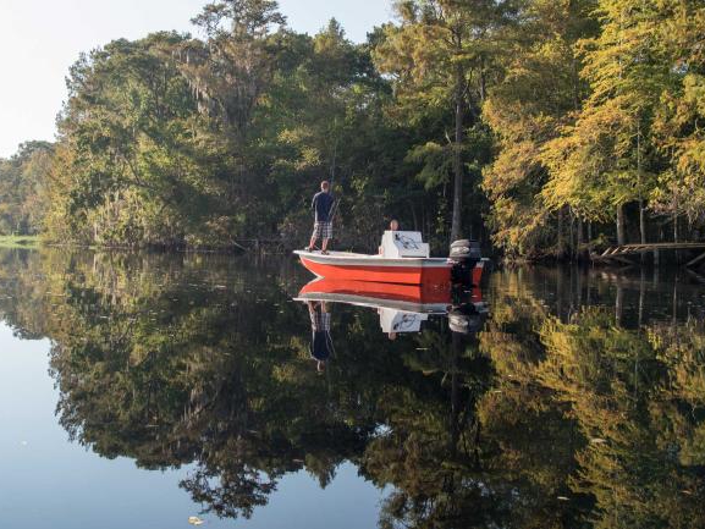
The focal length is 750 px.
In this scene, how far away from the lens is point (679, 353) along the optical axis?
365 inches

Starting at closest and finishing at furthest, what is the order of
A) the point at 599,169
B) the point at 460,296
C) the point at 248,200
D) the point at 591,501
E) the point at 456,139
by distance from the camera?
the point at 591,501 < the point at 460,296 < the point at 599,169 < the point at 456,139 < the point at 248,200

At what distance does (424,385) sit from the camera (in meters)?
7.57

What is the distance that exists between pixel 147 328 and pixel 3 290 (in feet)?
27.8

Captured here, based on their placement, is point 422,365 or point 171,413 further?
point 422,365

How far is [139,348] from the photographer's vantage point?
949 cm

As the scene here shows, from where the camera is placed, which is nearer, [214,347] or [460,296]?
[214,347]

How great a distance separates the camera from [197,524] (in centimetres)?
426

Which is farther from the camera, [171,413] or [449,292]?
[449,292]

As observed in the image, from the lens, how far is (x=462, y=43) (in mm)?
31097

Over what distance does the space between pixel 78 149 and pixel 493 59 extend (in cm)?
2870

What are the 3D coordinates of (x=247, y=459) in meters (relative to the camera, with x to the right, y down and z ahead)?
(-0.76, 1.40, 5.41)

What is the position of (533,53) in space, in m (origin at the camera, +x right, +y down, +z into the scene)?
(7.38, -8.63, 30.86)

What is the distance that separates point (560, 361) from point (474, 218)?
30.1m

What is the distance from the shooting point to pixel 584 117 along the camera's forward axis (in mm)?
28611

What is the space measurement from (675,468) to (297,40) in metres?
44.2

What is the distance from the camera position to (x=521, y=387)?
748 cm

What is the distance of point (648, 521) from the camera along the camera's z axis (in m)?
4.29

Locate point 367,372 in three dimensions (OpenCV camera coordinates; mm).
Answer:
(159, 1176, 8252)

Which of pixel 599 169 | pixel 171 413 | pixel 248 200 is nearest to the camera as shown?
pixel 171 413

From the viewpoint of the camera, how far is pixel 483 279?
22.7 metres

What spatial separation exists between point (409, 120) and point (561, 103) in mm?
7511

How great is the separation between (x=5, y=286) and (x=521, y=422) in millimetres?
16287
